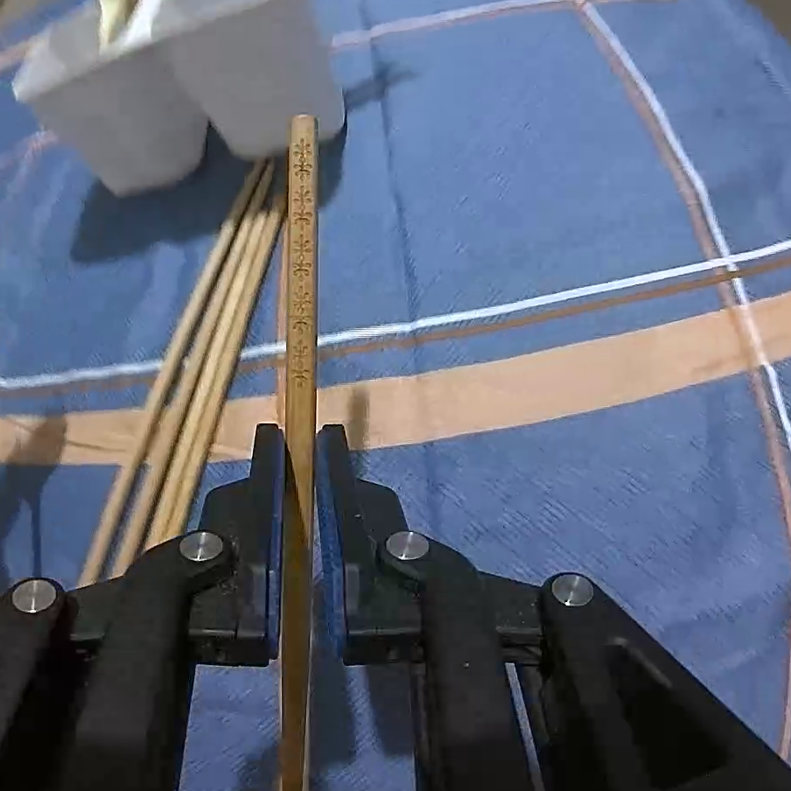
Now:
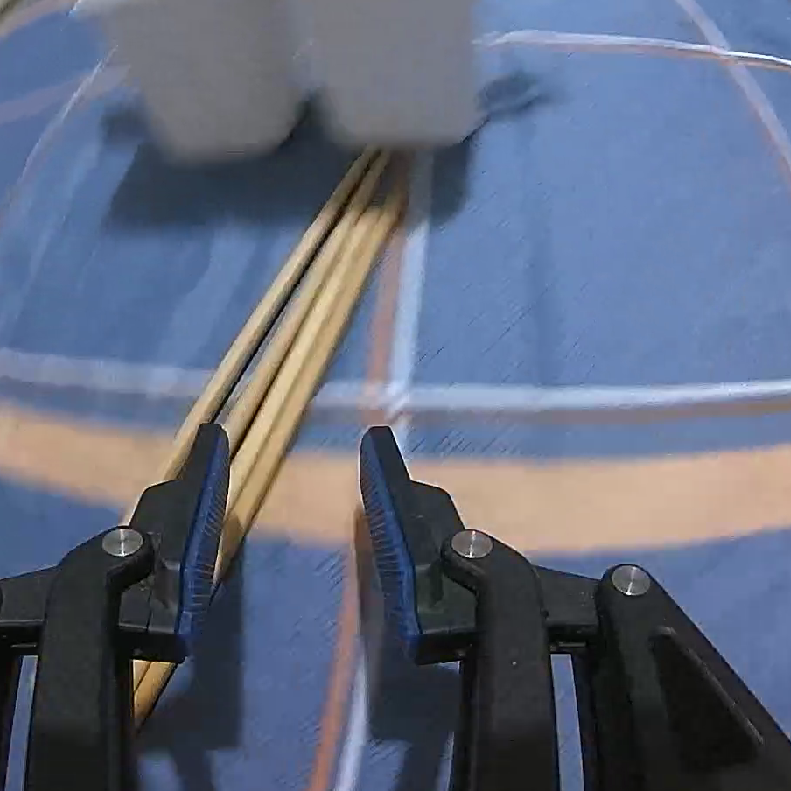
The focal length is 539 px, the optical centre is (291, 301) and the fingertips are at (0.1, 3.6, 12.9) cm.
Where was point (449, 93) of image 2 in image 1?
[312, 107]
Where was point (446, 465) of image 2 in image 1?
[343, 391]
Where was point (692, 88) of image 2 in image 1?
[547, 37]
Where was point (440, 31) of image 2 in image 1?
[295, 63]
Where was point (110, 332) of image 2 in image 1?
[86, 345]
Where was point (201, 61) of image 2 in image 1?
[117, 120]
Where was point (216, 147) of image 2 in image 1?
[145, 183]
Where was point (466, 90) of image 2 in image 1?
[330, 98]
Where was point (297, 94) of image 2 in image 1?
[199, 127]
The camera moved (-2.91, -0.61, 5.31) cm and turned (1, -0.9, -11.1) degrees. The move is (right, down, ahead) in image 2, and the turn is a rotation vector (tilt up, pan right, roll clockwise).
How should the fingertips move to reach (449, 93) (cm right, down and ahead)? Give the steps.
Same point in image 1: (312, 107)
Lens distortion: too large to triangulate
Depth by eye ~ 18.7 cm
Right of the camera ~ 6.0 cm
Down from the camera ~ -7.9 cm
From the fingertips = (right, down, depth) - fingertips = (6.0, -7.9, 18.7) - (0.1, 3.6, 12.9) = (5.9, -11.5, 5.8) cm
Would the fingertips close on that exact spot? no
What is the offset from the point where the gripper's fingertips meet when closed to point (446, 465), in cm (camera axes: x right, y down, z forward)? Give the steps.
Same point in image 1: (343, 391)
Lens distortion: too large to triangulate
Depth by eye ~ 14.4 cm
Right of the camera ~ 4.4 cm
Down from the camera ~ 4.7 cm
From the fingertips = (right, down, depth) - fingertips = (4.4, 4.7, 14.4) - (0.1, 3.6, 12.9) = (4.3, 1.1, 1.5) cm
Would the fingertips close on that exact spot? maybe
